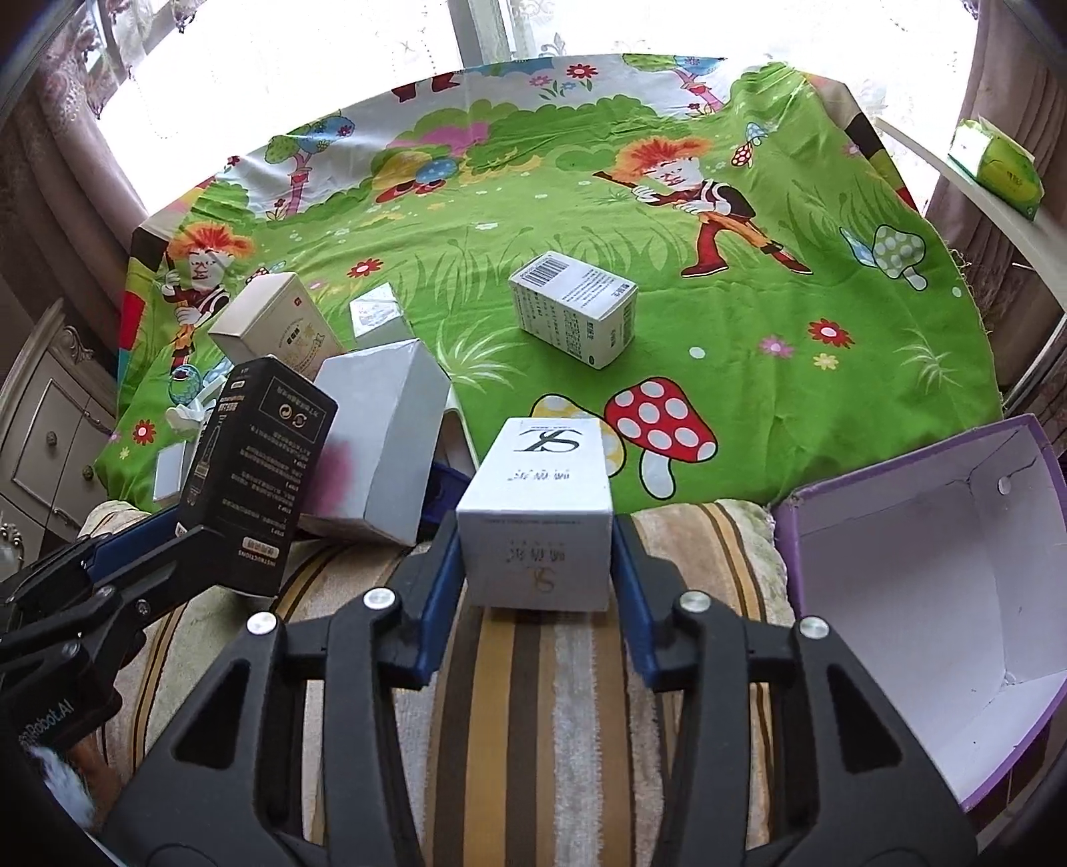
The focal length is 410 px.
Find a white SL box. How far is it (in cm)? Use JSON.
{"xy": [535, 510], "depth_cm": 10.2}
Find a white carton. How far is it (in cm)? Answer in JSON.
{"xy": [391, 393], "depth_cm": 16.5}
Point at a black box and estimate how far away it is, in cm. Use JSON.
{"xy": [261, 443], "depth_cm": 11.9}
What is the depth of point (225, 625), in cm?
10.7
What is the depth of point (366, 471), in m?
0.146
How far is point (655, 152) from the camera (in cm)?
39.3
